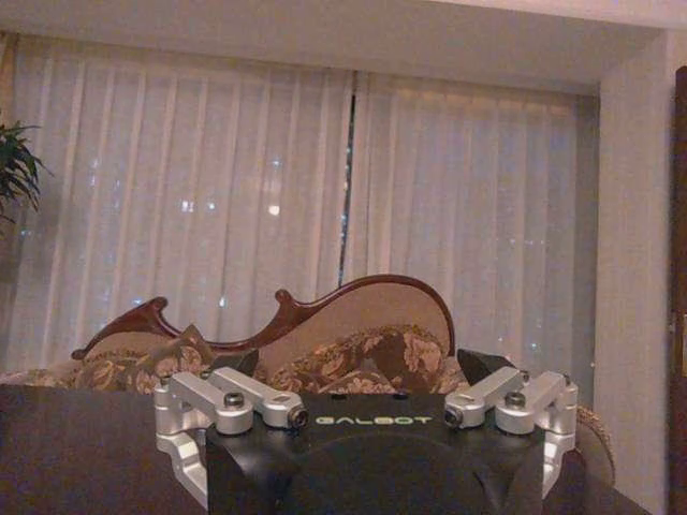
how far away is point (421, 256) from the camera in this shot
2685 millimetres

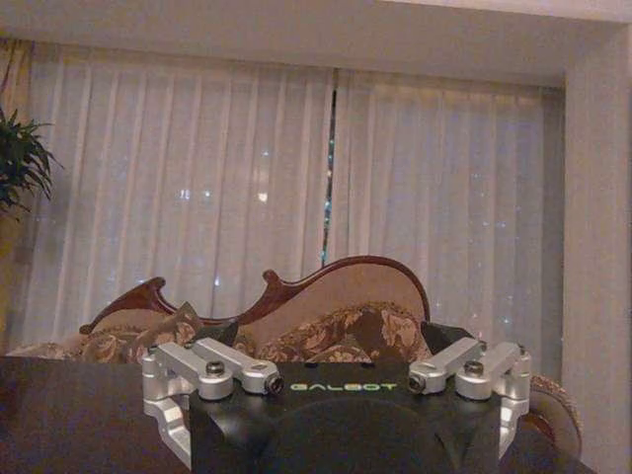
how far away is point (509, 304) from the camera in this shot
2644 millimetres

